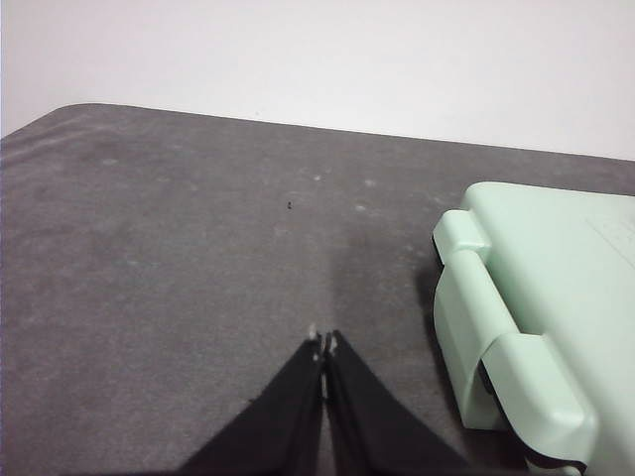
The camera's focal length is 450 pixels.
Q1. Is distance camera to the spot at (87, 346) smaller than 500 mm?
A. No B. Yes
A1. B

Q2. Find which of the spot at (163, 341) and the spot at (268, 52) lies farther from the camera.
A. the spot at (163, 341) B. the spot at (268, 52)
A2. B

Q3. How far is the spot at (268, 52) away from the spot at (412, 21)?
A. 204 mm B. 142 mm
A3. A

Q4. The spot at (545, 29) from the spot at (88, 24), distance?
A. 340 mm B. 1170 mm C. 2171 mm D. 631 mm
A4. D

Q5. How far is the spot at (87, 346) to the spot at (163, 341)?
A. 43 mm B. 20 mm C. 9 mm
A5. A

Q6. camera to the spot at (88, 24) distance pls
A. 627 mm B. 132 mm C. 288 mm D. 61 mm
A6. A

